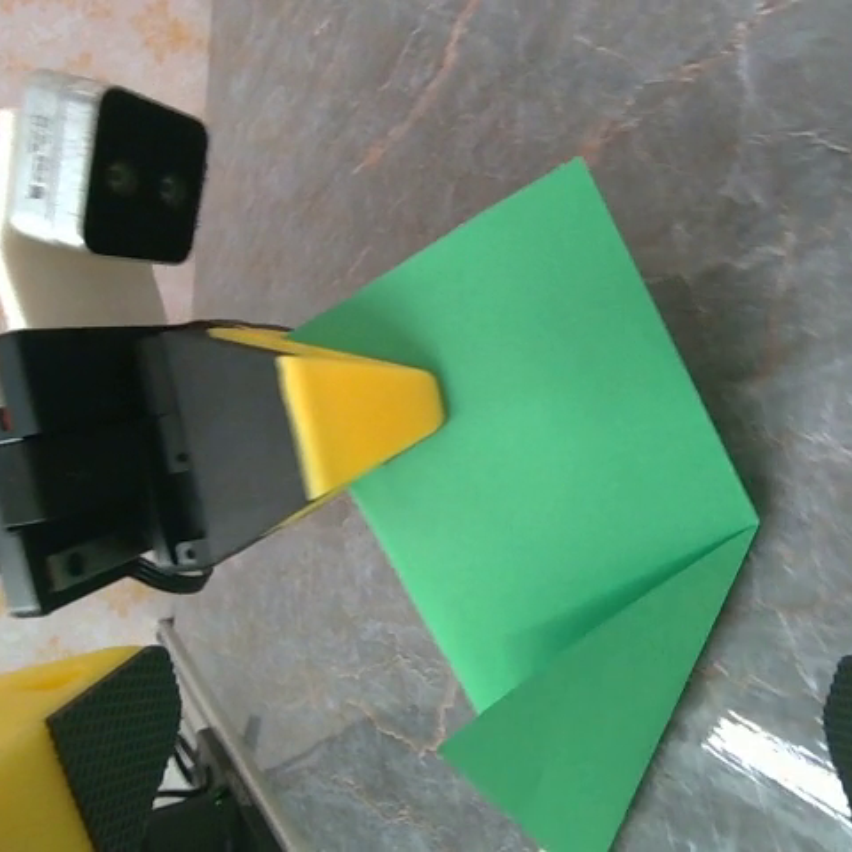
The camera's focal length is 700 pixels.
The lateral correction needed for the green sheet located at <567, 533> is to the right.
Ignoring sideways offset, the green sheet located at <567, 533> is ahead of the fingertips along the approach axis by 7.6 cm.
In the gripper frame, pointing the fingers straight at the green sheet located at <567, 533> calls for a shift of 1.6 cm to the right and 2.9 cm down.
